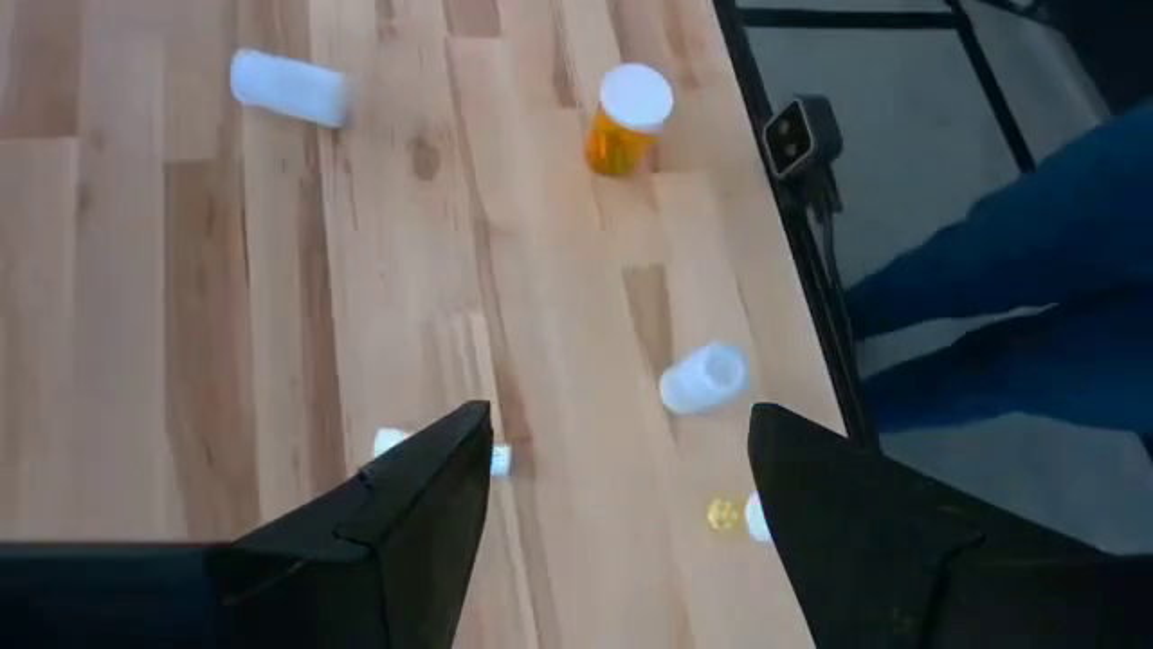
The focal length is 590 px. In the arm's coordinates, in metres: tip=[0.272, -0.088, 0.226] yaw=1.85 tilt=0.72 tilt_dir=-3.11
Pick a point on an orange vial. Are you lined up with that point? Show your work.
Orange vial: pixel (635, 109)
Going straight down, the gripper lands at: (509, 502)
Error right in the image ≈ 0.058 m
Error up in the image ≈ 0.226 m
Image right, in the arm's axes = (cos(yaw), sin(yaw)) = (cos(1.85), sin(1.85)) = (-0.276, 0.961)
Image up, in the arm's axes = (-sin(yaw), cos(yaw)) = (-0.961, -0.276)
Move = error right · image right + error up · image up = 0.058 · (-0.276, 0.961) + 0.226 · (-0.961, -0.276) = (-0.233, -0.007) m
Target = tip + move = (0.272, -0.088) + (-0.233, -0.007) = (0.039, -0.095) m
Length of the move = √((-0.233)² + (-0.007)²) = 0.233 m
Lined up (within 0.02 m)? 0.233 ≥ 0.02, so no
